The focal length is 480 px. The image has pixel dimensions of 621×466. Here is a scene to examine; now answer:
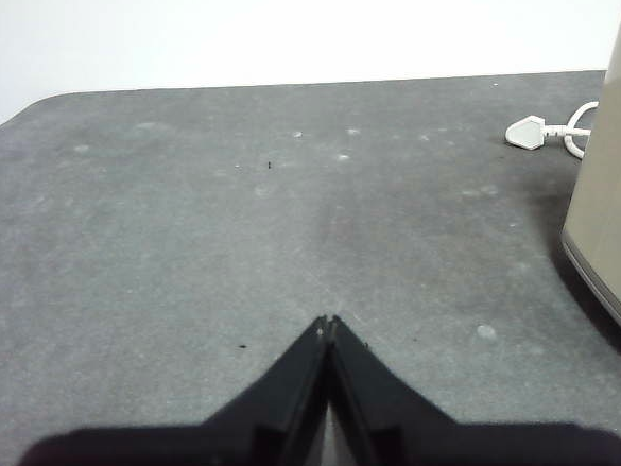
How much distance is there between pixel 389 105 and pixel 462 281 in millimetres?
357

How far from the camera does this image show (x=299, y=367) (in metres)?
0.099

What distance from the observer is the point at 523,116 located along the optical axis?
565mm

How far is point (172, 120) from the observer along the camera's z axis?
0.601m

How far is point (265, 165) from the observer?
48.4 centimetres

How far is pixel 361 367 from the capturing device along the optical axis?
0.098 meters

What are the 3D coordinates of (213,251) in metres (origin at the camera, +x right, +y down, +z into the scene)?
(-0.072, 0.013, 0.362)

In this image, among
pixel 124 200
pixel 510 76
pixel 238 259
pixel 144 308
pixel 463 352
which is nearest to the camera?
pixel 463 352

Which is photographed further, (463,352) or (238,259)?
(238,259)

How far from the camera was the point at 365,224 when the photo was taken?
38.3 cm

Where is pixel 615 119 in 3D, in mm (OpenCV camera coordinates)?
(164, -61, 255)

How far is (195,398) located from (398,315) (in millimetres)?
126

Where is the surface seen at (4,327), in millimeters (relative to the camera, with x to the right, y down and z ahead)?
(-188, 58, 305)

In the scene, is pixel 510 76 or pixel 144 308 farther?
pixel 510 76

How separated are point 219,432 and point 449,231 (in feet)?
1.096

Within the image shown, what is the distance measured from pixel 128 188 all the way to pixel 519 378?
36.2cm

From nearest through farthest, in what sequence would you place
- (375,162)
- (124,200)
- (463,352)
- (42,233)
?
(463,352), (42,233), (124,200), (375,162)

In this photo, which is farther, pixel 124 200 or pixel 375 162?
pixel 375 162

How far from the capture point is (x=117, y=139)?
0.557 m

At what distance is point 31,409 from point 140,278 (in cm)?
10.8

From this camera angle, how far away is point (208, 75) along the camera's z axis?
2.334 feet

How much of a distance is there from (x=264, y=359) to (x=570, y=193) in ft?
0.995

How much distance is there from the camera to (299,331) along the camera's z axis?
288mm
